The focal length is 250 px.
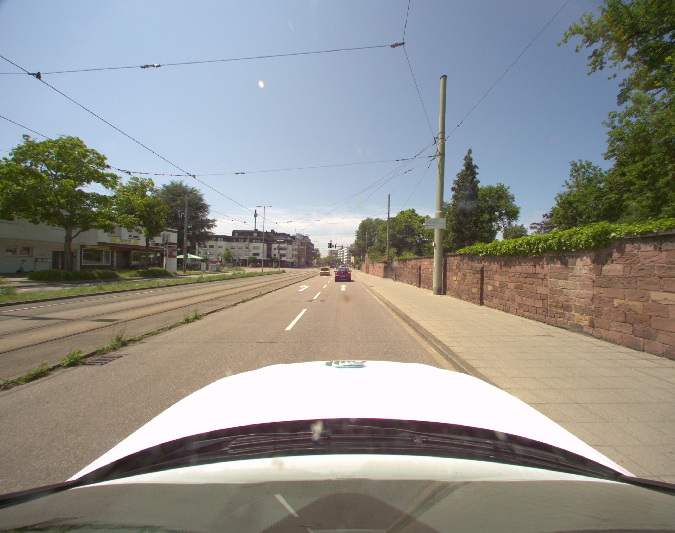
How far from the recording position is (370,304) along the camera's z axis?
956 centimetres

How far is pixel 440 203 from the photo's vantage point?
39.8ft

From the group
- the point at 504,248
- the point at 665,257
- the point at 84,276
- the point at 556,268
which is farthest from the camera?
the point at 84,276

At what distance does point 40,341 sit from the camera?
483 cm

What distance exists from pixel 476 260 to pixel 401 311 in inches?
156

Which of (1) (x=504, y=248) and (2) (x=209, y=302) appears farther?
(2) (x=209, y=302)

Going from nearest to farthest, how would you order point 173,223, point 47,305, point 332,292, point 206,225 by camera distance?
point 47,305, point 332,292, point 173,223, point 206,225

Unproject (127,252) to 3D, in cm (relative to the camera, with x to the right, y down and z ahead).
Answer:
(-3066, -182, 3602)

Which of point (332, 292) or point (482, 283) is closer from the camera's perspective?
point (482, 283)

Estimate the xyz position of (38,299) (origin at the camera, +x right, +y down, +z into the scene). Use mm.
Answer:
(-11130, 1250, 9271)

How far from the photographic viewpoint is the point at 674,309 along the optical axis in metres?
3.73

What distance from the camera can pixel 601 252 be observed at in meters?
4.81

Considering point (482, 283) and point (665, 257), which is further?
point (482, 283)

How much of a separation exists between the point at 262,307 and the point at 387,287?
8842 mm

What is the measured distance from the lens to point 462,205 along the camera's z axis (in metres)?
23.0

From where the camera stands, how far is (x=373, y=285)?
1806 cm

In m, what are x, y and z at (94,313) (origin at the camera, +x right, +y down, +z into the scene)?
(-7.43, 1.44, 7.58)

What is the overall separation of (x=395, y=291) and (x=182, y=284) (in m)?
14.4

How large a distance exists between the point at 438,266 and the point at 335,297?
202 inches

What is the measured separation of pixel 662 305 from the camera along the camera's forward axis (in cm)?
387

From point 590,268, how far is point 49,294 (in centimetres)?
1742

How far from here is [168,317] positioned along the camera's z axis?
23.3 feet

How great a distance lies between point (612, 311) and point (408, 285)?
12.7 metres
